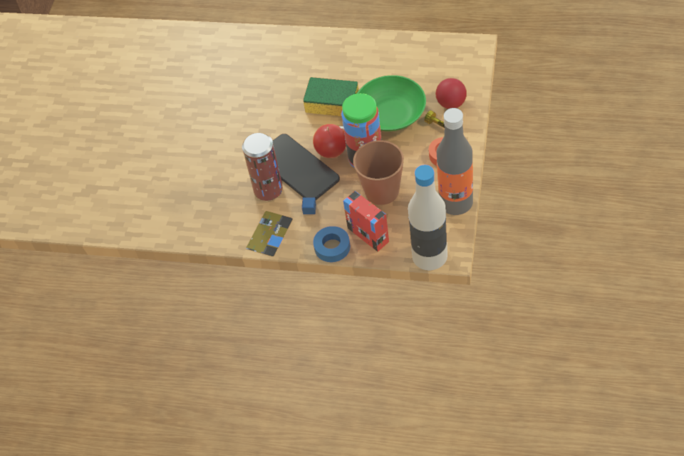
(1) The cube located at (308, 206) is how far from the camera, in m? Tell me briefly.
Solution: 2.1m or so.
(2) Compared with the bolt located at (432, 119), is point (75, 8) farther from the camera?
Solution: yes
(3) Checking: how far is the cup located at (380, 166) from my camera right now, in m? Tell me briefly.
Solution: Its depth is about 2.1m.
(4) Give me the direct distance from the bolt located at (432, 119) to the cube located at (308, 206). Report lengths in m. Tell me briefly.
Solution: roughly 0.3m
